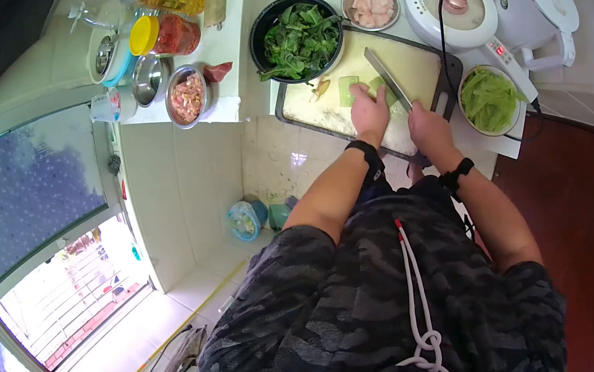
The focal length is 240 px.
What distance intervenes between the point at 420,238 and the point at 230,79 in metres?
0.478

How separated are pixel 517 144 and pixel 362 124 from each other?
0.418 meters

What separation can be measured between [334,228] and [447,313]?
0.196 m

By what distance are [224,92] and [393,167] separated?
1013 millimetres

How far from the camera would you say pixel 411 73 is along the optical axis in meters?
0.451

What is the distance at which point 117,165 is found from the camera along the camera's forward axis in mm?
756

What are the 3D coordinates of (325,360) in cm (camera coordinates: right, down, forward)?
(2.3, 14.5, 15.7)

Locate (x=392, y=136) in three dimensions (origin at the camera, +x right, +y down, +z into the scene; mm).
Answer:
(222, -118, 518)

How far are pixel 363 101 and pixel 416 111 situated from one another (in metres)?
0.112

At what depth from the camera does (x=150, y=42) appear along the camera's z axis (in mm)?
345

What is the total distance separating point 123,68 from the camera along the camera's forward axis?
0.472 m

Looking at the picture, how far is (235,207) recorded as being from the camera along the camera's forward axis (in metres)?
1.446

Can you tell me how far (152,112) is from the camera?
604mm

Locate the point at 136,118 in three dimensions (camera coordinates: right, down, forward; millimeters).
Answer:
(-543, -236, 646)

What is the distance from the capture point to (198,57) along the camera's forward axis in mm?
478

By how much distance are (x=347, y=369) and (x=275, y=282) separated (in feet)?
0.389

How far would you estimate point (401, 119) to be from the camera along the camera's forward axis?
0.502 m

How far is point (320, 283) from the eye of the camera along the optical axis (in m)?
0.238
